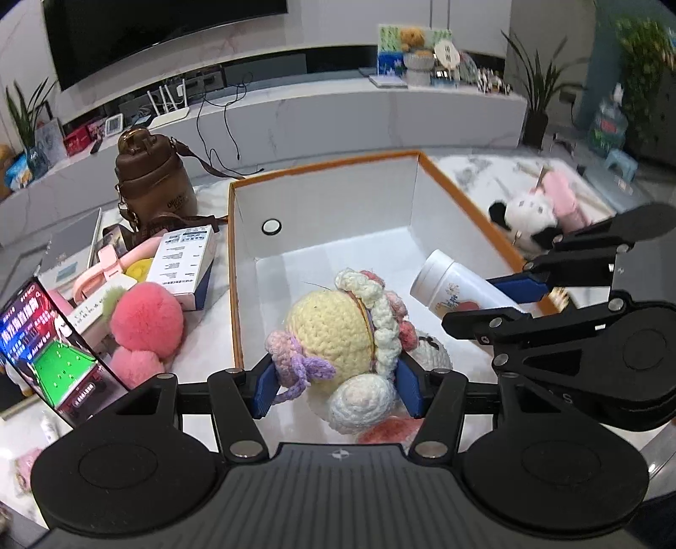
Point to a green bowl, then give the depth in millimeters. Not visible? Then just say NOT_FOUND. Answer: NOT_FOUND
Estimate the distance between the camera and the crocheted doll. Give it in millimeters. Not visible? Then just say NOT_FOUND. Answer: About 134 mm
depth of the white box at 330,202
Give it in millimeters. Not visible? Then just say NOT_FOUND. Answer: About 354 mm
